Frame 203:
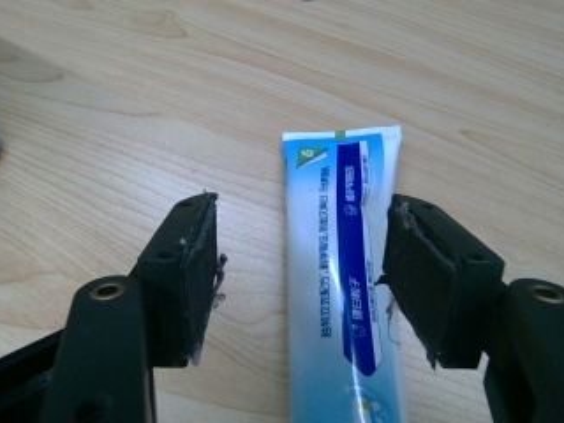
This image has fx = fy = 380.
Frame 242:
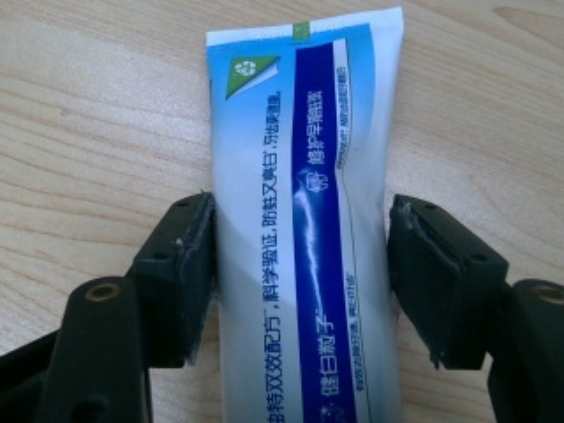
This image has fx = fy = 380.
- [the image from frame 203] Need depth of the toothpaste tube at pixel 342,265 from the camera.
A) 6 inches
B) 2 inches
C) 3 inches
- A) 6 inches
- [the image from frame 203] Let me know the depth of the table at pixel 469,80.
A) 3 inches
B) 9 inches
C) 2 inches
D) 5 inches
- B) 9 inches
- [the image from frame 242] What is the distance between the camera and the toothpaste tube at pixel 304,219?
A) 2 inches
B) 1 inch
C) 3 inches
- C) 3 inches
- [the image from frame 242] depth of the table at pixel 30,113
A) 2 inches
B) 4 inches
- B) 4 inches
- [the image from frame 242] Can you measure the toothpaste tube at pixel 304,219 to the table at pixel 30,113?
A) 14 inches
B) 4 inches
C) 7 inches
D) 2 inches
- B) 4 inches
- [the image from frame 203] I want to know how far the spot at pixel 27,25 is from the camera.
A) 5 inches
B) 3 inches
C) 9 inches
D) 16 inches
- C) 9 inches
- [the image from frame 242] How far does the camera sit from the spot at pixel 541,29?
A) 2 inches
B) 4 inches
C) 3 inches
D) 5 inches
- D) 5 inches
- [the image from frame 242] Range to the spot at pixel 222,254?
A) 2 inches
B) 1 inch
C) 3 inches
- C) 3 inches
